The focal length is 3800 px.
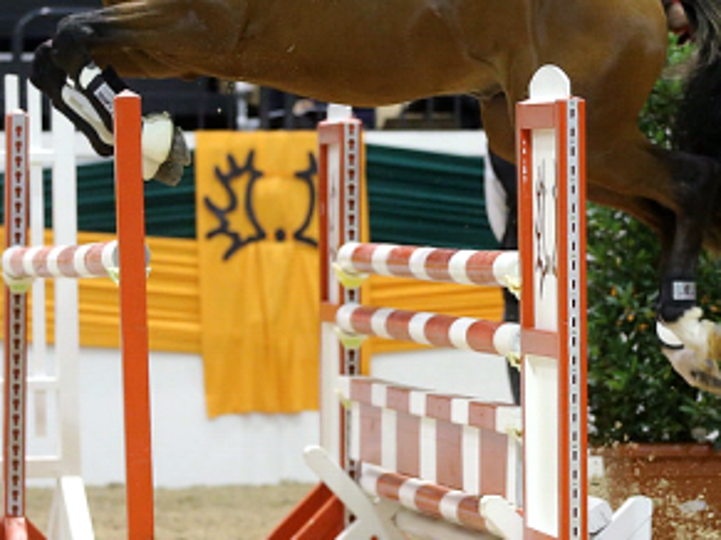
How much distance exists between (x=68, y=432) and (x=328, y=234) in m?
1.01

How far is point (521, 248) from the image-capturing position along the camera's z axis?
25.1ft

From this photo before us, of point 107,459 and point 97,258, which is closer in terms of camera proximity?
point 97,258

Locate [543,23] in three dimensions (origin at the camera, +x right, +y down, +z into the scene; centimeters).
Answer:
(45, -61, 942)

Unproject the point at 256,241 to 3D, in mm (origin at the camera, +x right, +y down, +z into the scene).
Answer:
(-416, -114, 15216)

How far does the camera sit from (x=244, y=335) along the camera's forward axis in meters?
15.1

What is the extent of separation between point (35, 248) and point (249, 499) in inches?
190

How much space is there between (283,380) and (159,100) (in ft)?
4.03

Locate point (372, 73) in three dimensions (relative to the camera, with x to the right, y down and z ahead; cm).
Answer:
(3, -46, 892)

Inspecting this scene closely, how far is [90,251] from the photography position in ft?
28.7

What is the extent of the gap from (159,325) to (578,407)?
7.99 metres

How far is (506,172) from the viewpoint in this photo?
10.8m

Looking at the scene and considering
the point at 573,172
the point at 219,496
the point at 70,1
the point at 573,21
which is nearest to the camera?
the point at 573,172

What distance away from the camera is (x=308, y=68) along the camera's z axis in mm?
8879

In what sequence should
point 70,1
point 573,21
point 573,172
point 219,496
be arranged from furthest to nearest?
point 70,1 → point 219,496 → point 573,21 → point 573,172

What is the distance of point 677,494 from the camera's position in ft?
34.8

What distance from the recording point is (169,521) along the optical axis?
1348 centimetres

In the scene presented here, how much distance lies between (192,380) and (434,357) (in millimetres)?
1033

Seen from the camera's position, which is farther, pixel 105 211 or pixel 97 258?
pixel 105 211

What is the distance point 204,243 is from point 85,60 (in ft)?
22.6

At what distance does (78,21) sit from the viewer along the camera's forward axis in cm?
831

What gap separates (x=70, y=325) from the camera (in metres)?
11.2

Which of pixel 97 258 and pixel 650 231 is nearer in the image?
pixel 97 258
